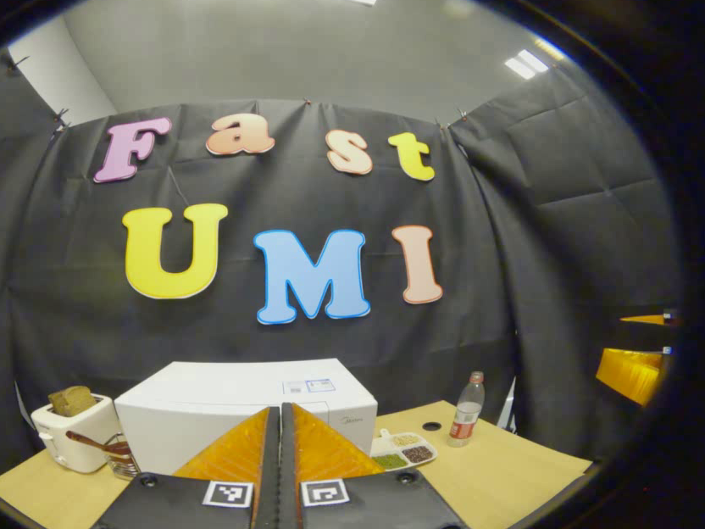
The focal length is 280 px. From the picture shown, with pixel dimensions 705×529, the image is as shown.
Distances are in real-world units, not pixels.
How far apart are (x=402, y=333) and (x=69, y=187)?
136.6cm

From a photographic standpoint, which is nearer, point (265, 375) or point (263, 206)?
point (265, 375)

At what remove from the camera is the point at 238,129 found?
0.880 meters

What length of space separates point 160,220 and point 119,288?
0.902 feet

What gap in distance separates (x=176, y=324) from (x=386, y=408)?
746 millimetres

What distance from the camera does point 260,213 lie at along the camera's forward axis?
81.3 centimetres

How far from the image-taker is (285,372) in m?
0.515

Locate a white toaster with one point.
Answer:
(87, 459)

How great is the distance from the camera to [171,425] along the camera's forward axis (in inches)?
10.53

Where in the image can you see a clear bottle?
(465, 422)

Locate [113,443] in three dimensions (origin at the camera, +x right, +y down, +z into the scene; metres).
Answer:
(-0.449, 0.420, 0.264)

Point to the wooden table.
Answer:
[496,474]

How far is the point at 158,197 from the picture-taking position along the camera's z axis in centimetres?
69.5

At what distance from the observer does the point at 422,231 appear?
1025mm

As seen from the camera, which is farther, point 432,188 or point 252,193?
point 432,188

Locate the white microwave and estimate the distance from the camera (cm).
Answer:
(243,398), 35.6 cm

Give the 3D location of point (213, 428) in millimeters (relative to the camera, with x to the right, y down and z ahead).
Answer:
(-186, 275, 289)

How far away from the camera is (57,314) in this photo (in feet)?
1.416

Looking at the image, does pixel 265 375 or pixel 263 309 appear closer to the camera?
pixel 265 375

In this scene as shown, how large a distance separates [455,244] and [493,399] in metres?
0.745

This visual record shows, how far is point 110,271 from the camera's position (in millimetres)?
562
